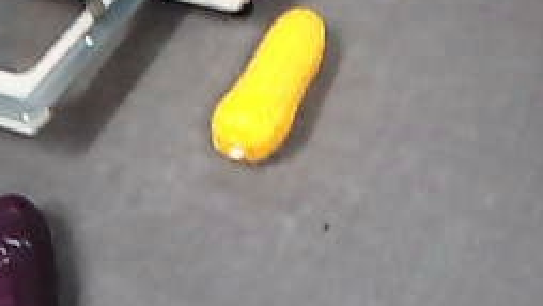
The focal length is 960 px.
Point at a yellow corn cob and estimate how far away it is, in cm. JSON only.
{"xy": [251, 123], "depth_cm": 58.5}
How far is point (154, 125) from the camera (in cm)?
64.6
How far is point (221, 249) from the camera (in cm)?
57.3
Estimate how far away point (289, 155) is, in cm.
61.2
